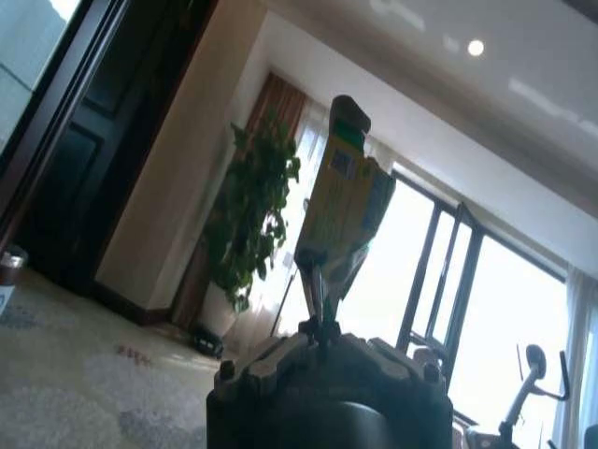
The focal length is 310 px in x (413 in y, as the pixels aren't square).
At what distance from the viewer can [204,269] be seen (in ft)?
9.092

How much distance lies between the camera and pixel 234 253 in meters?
2.598

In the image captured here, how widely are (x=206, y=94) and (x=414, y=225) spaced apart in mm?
2609

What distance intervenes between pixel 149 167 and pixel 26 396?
168.9 cm

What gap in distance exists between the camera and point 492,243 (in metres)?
3.774

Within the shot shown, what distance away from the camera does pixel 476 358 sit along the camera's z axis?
11.446ft

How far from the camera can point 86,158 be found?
2.226 meters

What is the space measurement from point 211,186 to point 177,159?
313 mm

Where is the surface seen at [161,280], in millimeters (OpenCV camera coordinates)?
(-1057, 291, 2248)

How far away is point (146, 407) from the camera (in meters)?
1.110

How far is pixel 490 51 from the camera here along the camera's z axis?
93.98 inches

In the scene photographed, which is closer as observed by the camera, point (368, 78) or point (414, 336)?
point (368, 78)

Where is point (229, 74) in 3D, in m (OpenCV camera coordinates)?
(-0.612, -0.949, 2.502)

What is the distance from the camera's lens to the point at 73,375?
1.057 meters

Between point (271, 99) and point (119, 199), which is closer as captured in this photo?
point (119, 199)

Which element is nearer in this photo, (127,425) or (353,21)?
(127,425)

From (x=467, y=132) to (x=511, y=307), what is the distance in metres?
1.808
